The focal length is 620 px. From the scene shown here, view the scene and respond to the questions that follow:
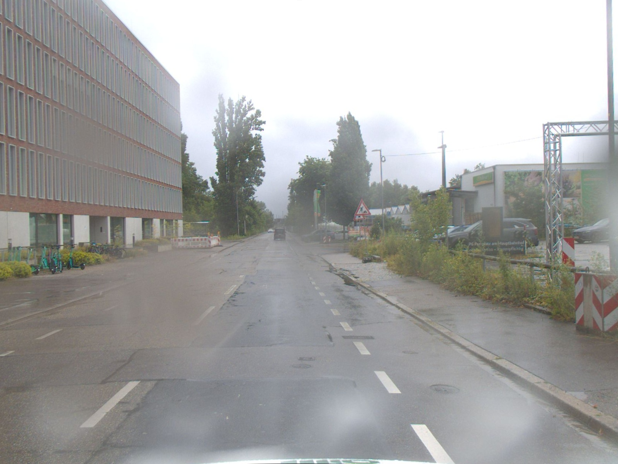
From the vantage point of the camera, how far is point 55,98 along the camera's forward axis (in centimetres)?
4450

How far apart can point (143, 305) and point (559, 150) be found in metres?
10.0

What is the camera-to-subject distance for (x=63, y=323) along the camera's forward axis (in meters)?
12.4

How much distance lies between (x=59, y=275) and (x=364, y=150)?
50.6m

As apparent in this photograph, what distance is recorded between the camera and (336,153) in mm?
74405

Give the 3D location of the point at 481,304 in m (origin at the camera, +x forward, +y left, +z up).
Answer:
(13.59, -3.73, -1.50)

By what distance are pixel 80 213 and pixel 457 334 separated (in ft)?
145

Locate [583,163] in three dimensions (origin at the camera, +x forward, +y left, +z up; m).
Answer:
(73.42, -32.03, 7.63)

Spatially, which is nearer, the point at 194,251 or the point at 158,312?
the point at 158,312

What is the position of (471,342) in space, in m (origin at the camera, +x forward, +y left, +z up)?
(9.11, -2.36, -1.52)

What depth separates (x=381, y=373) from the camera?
7.09m

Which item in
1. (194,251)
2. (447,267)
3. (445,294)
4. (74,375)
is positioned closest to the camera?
(74,375)

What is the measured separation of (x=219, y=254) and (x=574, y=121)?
59.1m

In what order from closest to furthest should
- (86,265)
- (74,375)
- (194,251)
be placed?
(74,375)
(86,265)
(194,251)

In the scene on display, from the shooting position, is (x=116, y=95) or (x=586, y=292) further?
(x=116, y=95)

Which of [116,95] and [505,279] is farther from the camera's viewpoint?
[116,95]

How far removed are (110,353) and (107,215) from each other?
49270mm

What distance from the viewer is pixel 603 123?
1377 cm

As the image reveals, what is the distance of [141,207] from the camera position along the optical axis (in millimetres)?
66398

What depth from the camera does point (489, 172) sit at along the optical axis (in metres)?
75.8

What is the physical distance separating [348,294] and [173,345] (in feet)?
112

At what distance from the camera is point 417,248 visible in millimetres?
21704

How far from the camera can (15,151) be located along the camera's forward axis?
125 feet
